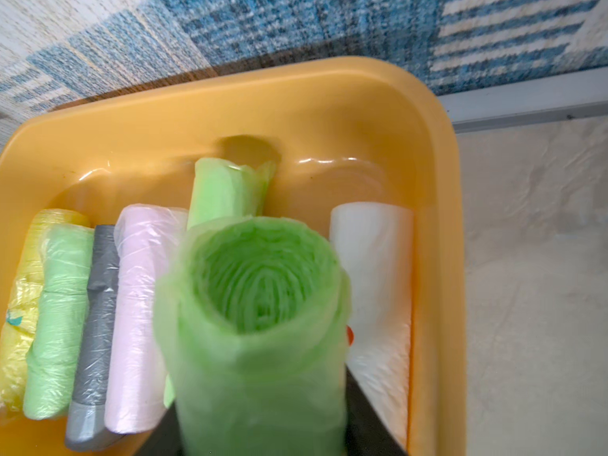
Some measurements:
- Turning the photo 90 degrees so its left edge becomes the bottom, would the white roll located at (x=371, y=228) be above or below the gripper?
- Above.
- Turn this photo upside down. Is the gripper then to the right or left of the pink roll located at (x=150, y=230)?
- Left.
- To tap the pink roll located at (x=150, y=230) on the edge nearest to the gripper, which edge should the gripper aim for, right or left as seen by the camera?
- Right.
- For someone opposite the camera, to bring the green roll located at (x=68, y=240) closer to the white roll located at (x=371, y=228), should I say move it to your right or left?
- Left.
